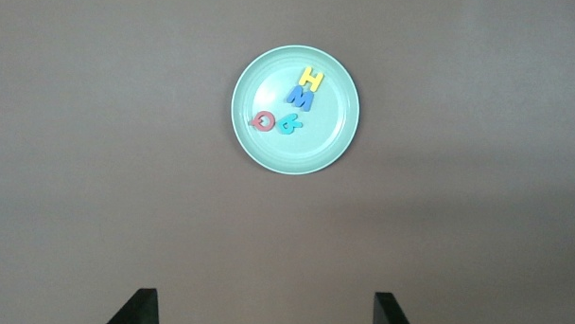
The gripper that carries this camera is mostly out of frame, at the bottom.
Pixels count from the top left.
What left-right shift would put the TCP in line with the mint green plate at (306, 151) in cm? 4 centimetres right
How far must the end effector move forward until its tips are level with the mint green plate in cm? 44 centimetres
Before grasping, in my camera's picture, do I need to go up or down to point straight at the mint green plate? Up
